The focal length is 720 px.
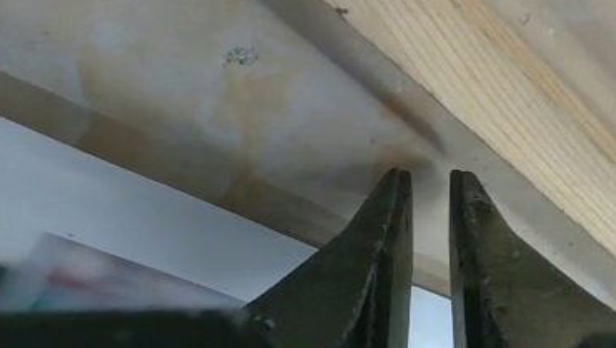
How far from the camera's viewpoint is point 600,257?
178 mm

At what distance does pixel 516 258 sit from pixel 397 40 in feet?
0.171

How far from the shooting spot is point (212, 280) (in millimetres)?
150

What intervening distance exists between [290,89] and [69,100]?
0.126ft

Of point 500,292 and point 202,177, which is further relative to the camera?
point 202,177

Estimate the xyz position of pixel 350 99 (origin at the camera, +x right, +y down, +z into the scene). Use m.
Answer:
(0.009, -0.015, 0.143)

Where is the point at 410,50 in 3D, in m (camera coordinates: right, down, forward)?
(0.019, -0.023, 0.132)

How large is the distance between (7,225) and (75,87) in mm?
27

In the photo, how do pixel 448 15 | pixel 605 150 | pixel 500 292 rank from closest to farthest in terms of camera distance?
1. pixel 500 292
2. pixel 448 15
3. pixel 605 150

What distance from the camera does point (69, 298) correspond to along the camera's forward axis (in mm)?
145

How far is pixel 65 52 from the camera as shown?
12.8 centimetres

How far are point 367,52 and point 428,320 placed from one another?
6.6 cm

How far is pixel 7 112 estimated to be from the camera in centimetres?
13.1

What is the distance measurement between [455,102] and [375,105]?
0.016m

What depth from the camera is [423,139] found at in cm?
15.0

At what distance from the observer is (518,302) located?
81mm

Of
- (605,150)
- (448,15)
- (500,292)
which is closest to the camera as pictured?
(500,292)

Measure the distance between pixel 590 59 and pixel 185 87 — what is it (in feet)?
0.281

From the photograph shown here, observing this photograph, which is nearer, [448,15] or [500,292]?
[500,292]

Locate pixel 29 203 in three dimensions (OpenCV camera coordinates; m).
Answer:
(-0.048, 0.005, 0.135)

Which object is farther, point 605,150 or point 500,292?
point 605,150

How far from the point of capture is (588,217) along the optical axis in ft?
0.535

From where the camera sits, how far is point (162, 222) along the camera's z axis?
143 millimetres
